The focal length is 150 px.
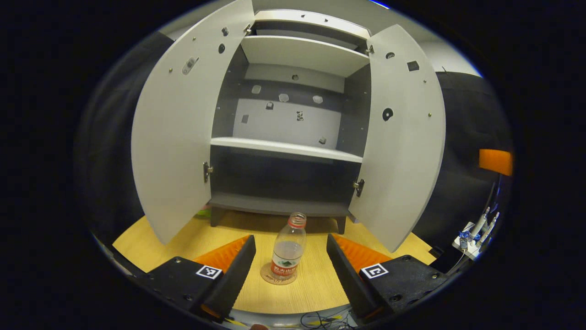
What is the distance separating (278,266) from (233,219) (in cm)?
29.4

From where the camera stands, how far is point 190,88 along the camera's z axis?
19.1 centimetres

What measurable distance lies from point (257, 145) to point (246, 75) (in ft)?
1.582

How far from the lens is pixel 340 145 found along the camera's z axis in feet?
2.057

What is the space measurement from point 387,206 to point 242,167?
54.4 centimetres

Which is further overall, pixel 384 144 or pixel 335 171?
pixel 335 171

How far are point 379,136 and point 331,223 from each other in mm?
395

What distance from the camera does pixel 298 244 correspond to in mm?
217

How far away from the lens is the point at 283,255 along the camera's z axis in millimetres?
217

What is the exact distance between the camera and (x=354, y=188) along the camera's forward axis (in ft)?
1.403

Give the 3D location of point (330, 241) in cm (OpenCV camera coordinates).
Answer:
(4.0, 8.9, 13.2)

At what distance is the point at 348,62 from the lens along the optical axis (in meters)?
0.428

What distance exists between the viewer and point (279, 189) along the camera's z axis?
20.24 inches

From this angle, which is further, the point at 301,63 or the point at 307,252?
the point at 301,63

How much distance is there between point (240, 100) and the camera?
577 millimetres

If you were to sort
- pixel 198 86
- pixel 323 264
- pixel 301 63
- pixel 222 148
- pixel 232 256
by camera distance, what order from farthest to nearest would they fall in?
pixel 301 63, pixel 222 148, pixel 323 264, pixel 198 86, pixel 232 256

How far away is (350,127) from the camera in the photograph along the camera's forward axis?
53.7cm

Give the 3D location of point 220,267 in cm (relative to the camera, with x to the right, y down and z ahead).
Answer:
(-5.3, 8.5, 7.4)

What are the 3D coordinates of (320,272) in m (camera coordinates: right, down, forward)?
(0.074, 0.316, 0.287)

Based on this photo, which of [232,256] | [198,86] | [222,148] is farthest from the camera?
[222,148]

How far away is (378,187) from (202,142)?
458 millimetres

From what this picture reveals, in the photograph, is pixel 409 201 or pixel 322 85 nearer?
pixel 409 201

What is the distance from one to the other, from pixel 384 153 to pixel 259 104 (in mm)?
548
